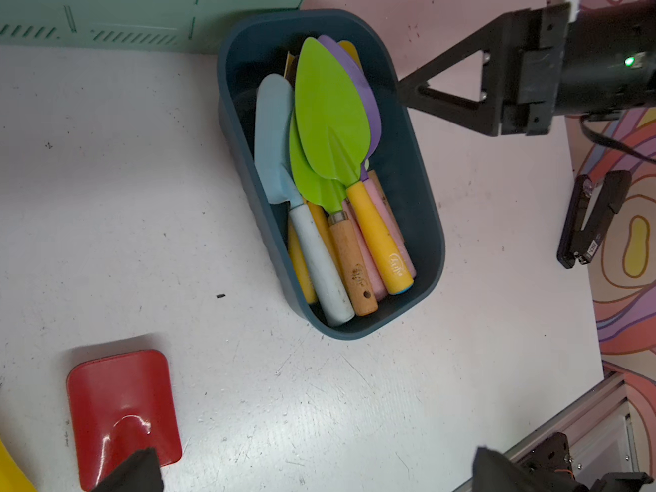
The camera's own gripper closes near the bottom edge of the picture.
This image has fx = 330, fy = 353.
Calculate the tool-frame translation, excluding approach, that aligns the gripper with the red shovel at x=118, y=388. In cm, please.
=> Move 14 cm to the left and 9 cm down.
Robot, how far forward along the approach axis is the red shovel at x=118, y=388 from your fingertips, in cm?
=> The red shovel at x=118, y=388: 12 cm.
